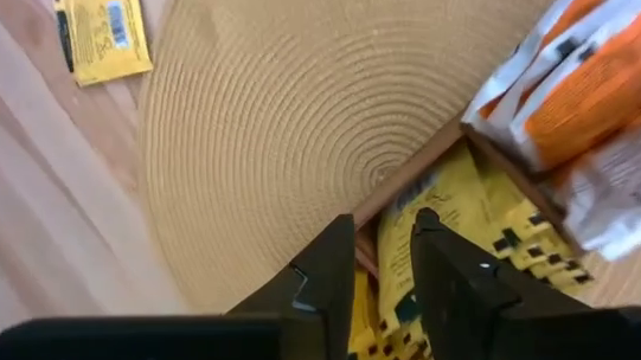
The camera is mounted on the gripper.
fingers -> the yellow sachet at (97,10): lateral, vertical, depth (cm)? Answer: left 18.1, up 6.6, forward 18.2
